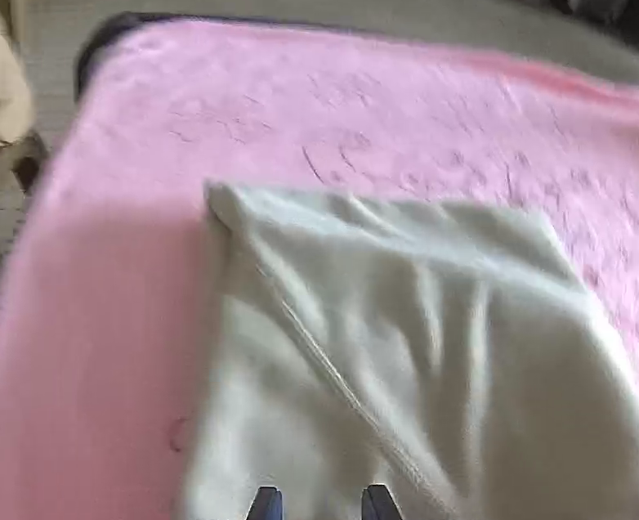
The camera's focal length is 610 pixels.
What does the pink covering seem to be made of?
Soft fabric
What's the depth to the folded cream-white cloth garment seen at <393, 353> in cm? Roughly is fine. Answer in JSON.
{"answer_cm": 23}
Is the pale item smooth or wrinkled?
Somewhat wrinkled
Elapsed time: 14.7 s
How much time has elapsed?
14.7 seconds have elapsed.
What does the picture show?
A pale cream or grey-white cloth lies on a pink-covered surface, with two dark gripper tips at the bottom edge.
Using depth, how far is point <530, 343> from the folded cream-white cloth garment seen at <393, 353> in cm? Roughly is fine. Answer in JSON.
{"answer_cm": 6}
what depth is point <261, 13> at
(Unit: cm) Roughly is fine. Answer in JSON.
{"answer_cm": 158}
Need the closer of point <633, 311> and point <530, 343> to the camera. Answer in JSON.
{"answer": "point <530, 343>"}
